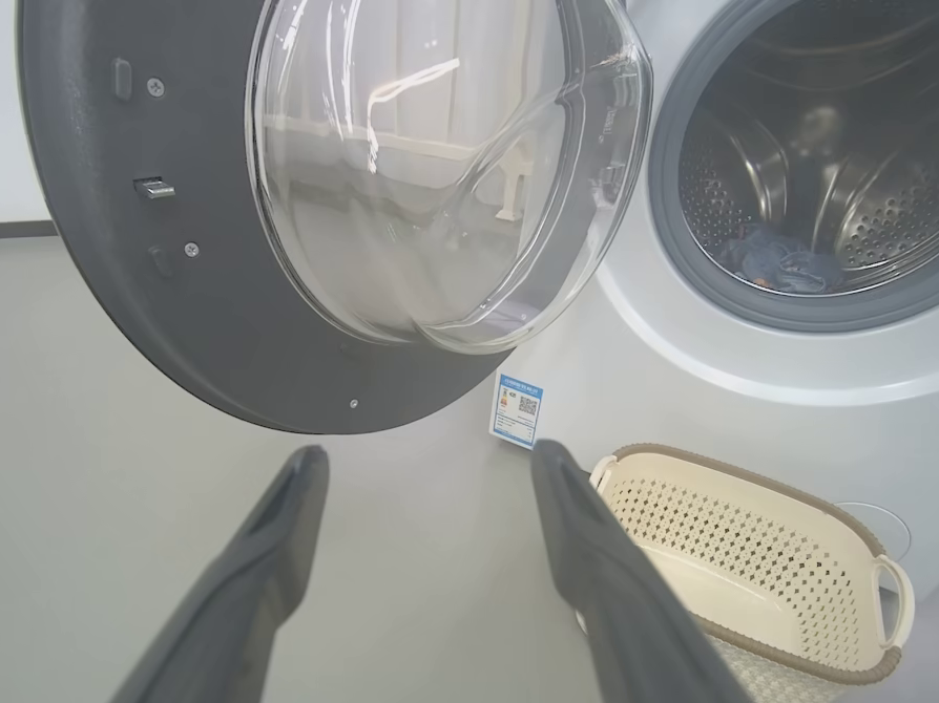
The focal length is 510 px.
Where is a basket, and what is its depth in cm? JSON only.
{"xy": [768, 559], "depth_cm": 57.4}
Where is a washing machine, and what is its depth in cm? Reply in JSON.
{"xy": [783, 182], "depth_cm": 70.5}
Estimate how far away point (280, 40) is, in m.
0.238
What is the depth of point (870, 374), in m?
0.491
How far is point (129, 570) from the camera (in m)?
0.583
